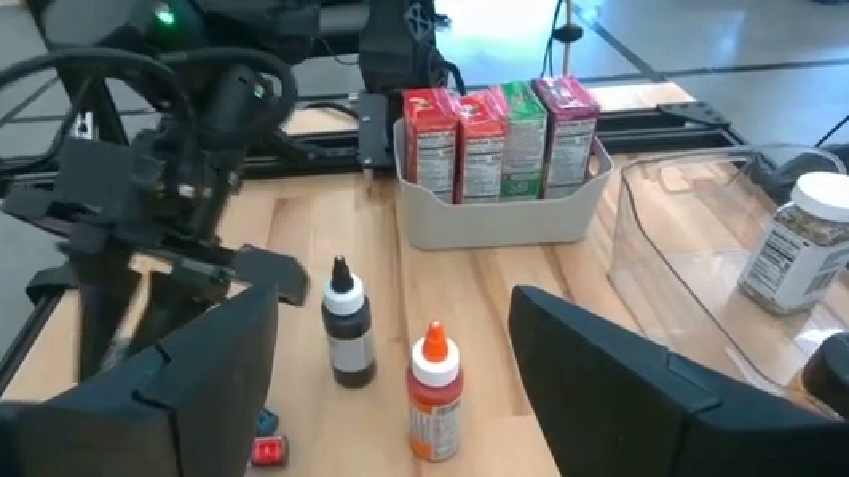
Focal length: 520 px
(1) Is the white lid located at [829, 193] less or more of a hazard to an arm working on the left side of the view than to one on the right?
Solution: Less
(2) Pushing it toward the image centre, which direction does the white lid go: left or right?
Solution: Left
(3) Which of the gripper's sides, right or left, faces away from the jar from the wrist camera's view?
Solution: Left
